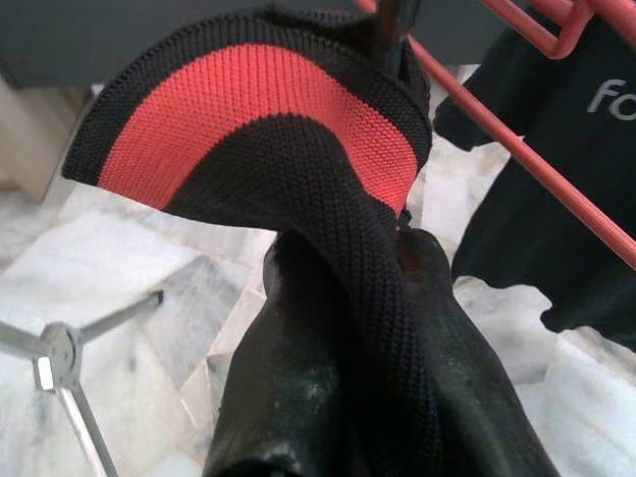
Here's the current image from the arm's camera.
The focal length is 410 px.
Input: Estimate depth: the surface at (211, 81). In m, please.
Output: 0.065 m
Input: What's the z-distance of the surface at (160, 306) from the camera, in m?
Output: 0.823 m
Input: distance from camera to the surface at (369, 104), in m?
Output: 0.073 m
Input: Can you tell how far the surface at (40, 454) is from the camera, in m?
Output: 0.669 m
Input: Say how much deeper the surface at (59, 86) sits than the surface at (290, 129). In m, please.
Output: 0.832 m
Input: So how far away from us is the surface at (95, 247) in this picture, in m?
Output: 0.902 m
